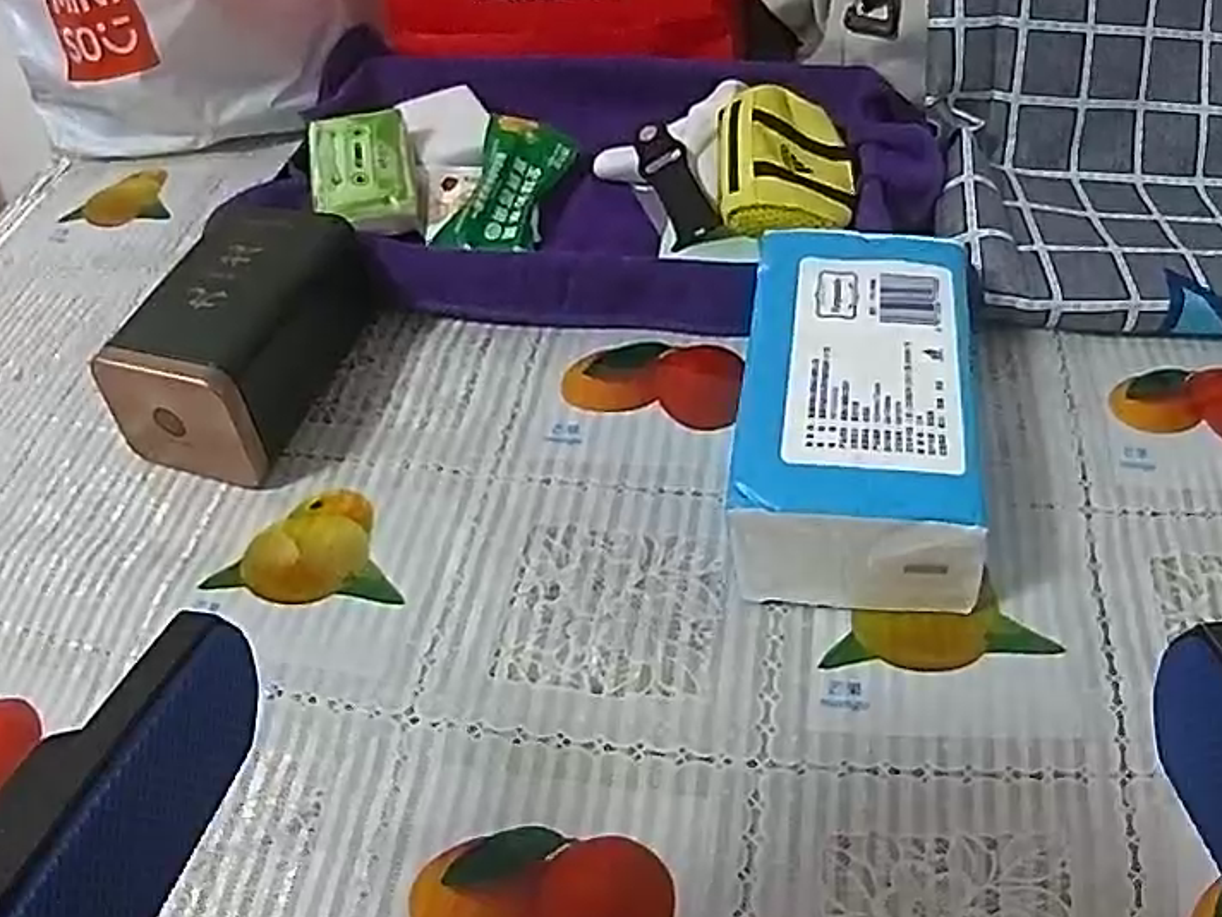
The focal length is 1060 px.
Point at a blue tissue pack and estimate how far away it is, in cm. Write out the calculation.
Pixel: (860, 407)
Opposite edges: (736, 419), (981, 426)
Size in the image = √((981 − 736)² + (426 − 419)²) = 245 px
True size ≈ 8.9 cm
Distance from the camera = focal length × true size ÷ size in the image = 1060 × 8.9 ÷ 245 = 38.5 cm
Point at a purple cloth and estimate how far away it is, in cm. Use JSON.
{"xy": [517, 270], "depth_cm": 49.0}
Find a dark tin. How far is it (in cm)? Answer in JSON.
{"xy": [234, 342], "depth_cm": 41.0}
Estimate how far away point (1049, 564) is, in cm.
39.2
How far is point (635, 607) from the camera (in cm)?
38.3
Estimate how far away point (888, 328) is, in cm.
41.1
